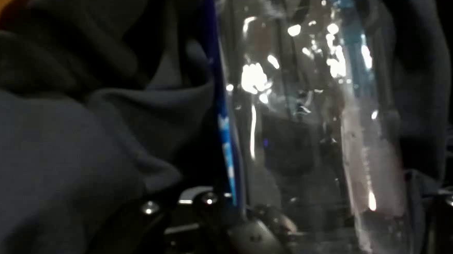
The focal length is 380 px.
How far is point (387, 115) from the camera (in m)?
0.122
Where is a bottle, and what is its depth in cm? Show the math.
Position in the image: (308, 115)
Edge pixels: (219, 120), (389, 95)
Size in pixels = sqrt((389 - 219)^2 + (120 - 95)^2) = 172 px
True size ≈ 5.6 cm
Distance from the camera = focal length * true size / size in pixels = 380 * 5.6 / 172 = 12.4 cm
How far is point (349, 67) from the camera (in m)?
0.127
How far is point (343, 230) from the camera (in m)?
0.122
